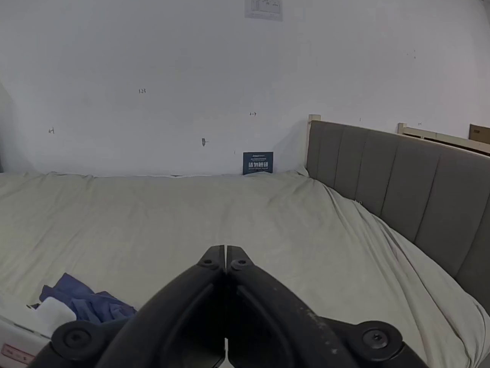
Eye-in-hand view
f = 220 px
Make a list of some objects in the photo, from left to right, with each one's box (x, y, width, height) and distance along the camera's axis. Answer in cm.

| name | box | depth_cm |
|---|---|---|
| blue cloth | [39, 273, 97, 51] | 30.2 |
| dark blue sign | [243, 152, 30, 23] | 123.7 |

